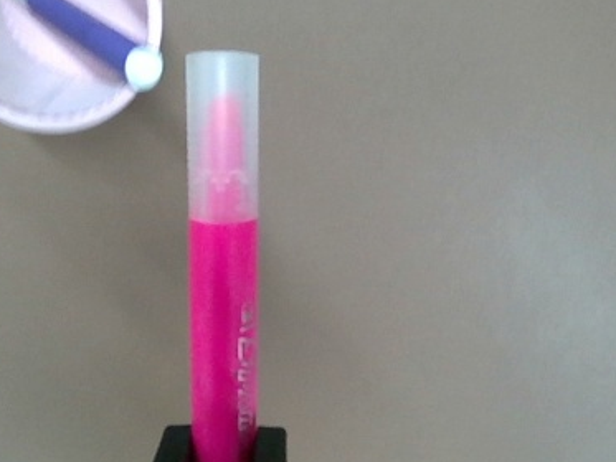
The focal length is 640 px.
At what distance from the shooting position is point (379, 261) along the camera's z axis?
0.413m

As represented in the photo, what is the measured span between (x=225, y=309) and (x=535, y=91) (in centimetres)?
31.2

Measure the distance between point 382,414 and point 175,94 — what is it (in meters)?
0.268

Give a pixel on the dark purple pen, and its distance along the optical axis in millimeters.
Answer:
(81, 22), 263 millimeters

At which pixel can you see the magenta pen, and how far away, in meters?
(220, 334), 0.134 meters

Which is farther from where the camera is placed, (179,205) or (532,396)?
(532,396)

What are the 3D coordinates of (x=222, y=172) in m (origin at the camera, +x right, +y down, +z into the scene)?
(-0.018, -0.012, 0.130)

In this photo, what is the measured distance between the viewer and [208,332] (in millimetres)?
135

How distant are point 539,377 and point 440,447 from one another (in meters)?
0.090

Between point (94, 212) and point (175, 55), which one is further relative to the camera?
point (94, 212)

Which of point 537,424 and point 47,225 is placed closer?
point 47,225

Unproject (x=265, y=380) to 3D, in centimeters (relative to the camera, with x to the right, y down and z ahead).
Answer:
(-3.0, 10.2, 43.4)

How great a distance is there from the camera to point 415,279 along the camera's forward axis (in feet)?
1.390

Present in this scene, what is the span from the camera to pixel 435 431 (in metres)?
0.478

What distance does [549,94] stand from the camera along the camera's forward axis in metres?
0.389

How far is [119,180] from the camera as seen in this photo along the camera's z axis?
36.3cm

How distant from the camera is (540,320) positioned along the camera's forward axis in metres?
0.454

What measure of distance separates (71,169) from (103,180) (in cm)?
1.8

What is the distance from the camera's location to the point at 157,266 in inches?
15.29
